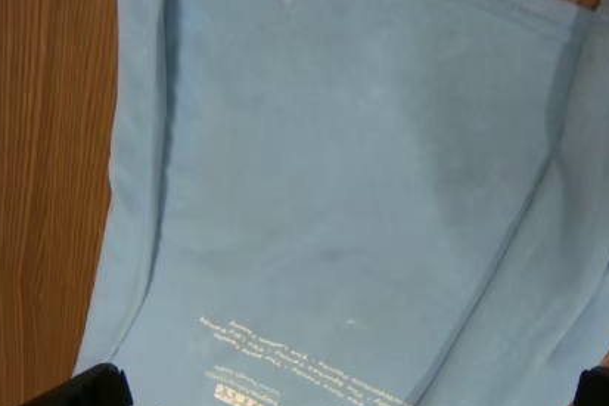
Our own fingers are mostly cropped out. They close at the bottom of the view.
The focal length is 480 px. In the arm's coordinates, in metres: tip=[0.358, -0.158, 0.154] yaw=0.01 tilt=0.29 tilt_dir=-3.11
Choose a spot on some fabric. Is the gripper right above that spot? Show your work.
Fabric: at (449, 166)
Where the gripper would land: (449, 151)
Gap right in the image ≈ 0.000 m
Gap up in the image ≈ -0.007 m
Image right, in the arm's axes = (cos(yaw), sin(yaw)) = (cos(0.01), sin(0.01)) = (1.000, 0.010)
Image up, in the arm's axes = (-sin(yaw), cos(yaw)) = (-0.010, 1.000)
Move = gap right × image right + gap up × image up = 0.000 × (1.000, 0.010) + (-0.007) × (-0.010, 1.000) = (0.000, -0.007) m
Goal = tip + move = (0.358, -0.158) + (0.000, -0.007) = (0.358, -0.165) m
Length of the move = √(0.000² + (-0.007)²) = 0.007 m
Lined up (within 0.02 m)? 0.007 < 0.02, so yes
